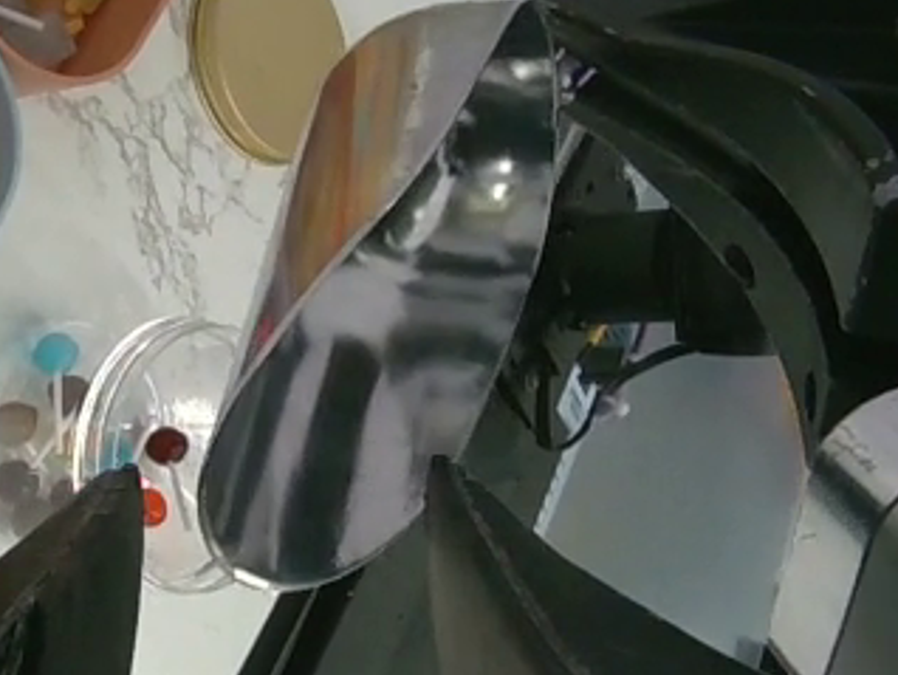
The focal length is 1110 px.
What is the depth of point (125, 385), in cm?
38.5
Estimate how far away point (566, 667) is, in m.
0.079
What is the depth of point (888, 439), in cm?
9.9
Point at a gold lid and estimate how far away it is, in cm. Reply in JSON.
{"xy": [264, 18], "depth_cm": 43.1}
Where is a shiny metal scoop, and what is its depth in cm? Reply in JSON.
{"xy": [416, 216], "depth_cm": 16.0}
